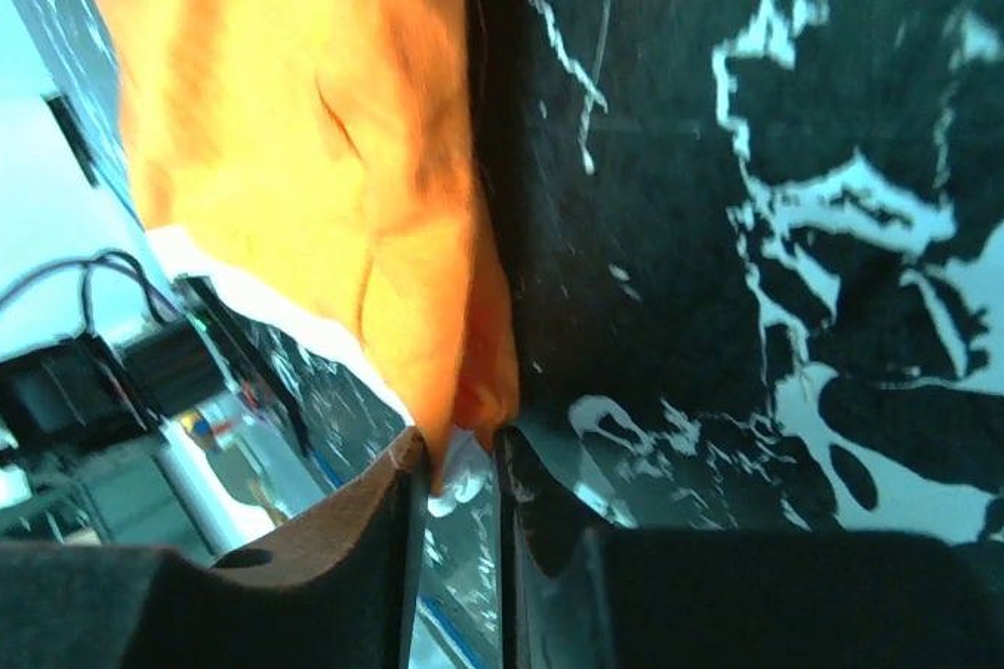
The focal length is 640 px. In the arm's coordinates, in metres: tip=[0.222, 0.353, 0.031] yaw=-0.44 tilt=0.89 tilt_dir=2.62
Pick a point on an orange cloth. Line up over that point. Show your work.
Orange cloth: at (295, 126)
Where the gripper would land: (457, 437)
Offset right in the image ≈ -0.053 m
Offset up in the image ≈ 0.056 m
Image right, in the arm's axes = (cos(yaw), sin(yaw)) = (cos(-0.44), sin(-0.44)) = (0.905, -0.426)
Image up, in the arm's axes = (-sin(yaw), cos(yaw)) = (0.426, 0.905)
Move = offset right × image right + offset up × image up = -0.053 × (0.905, -0.426) + 0.056 × (0.426, 0.905) = (-0.024, 0.073) m
Target = tip + move = (0.222, 0.353) + (-0.024, 0.073) = (0.198, 0.426) m
Distance to move = √((-0.024)² + 0.073²) = 0.077 m
Lined up already (within 0.02 m)? 0.077 ≥ 0.02, so no
